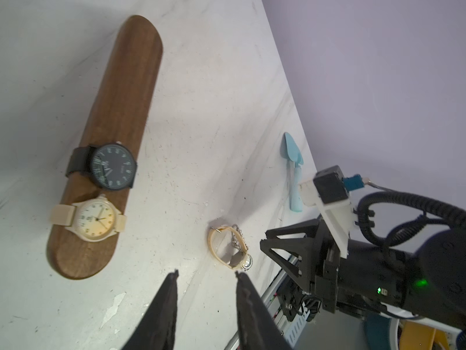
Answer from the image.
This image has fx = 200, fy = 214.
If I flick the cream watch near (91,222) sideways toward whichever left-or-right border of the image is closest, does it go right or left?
left
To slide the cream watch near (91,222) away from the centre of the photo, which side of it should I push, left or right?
right
